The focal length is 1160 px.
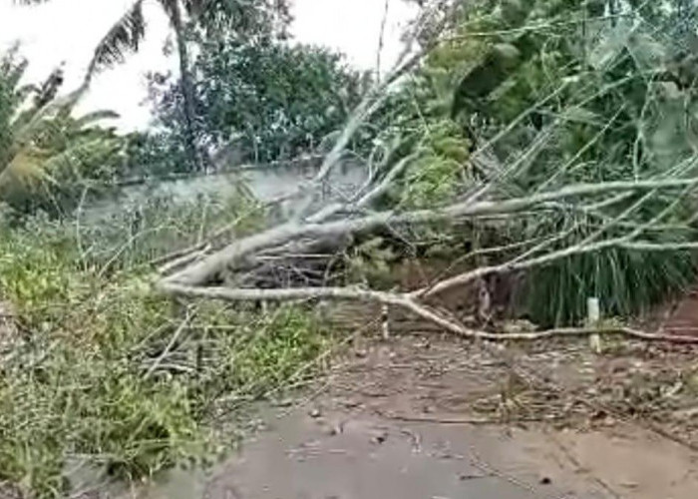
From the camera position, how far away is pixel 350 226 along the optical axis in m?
4.13

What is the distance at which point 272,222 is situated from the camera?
4594mm

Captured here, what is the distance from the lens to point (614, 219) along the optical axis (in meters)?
4.02

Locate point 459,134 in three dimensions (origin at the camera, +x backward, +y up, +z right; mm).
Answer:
(-7965, 792, 758)

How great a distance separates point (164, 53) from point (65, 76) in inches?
90.0

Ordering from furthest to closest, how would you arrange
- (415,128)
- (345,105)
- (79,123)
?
(79,123) > (345,105) > (415,128)

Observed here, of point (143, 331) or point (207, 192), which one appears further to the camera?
point (207, 192)

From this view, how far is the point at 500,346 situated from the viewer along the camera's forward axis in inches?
161

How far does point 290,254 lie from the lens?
14.6 ft

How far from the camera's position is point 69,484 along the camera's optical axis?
3383 mm

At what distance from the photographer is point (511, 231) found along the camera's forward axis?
6.33 metres

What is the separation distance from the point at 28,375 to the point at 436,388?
4.45 meters

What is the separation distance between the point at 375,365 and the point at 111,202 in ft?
6.93

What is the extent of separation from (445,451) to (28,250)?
9.25ft

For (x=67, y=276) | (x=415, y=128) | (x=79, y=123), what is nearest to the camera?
(x=67, y=276)

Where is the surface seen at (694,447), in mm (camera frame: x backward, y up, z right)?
(-4461, -762, 1331)

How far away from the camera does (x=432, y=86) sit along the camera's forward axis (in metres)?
8.91

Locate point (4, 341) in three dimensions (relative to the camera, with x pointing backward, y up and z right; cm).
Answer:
(-331, -26, -99)

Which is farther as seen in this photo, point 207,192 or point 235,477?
point 207,192

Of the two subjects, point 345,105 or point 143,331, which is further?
point 345,105

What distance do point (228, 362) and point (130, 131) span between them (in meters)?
7.20

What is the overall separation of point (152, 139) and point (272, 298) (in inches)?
314

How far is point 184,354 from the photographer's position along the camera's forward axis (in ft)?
13.6
